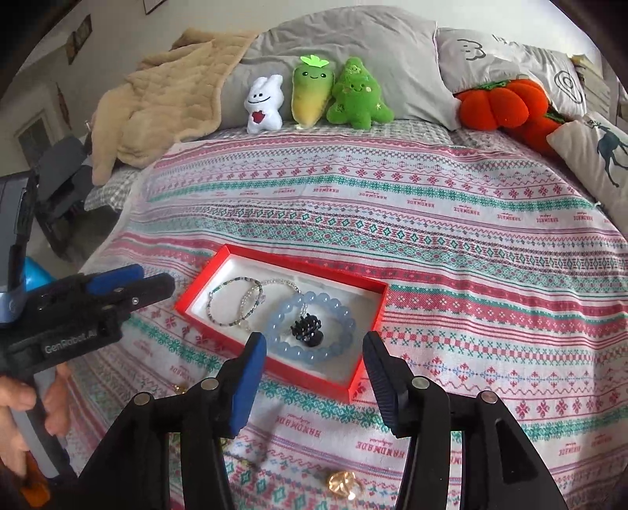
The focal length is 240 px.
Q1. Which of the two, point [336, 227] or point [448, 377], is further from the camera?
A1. point [336, 227]

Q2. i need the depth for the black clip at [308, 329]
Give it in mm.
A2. roughly 184 mm

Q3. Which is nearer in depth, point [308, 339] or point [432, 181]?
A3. point [308, 339]

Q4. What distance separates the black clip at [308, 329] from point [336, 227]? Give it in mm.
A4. roughly 156 mm

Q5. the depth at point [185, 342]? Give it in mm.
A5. roughly 241 mm

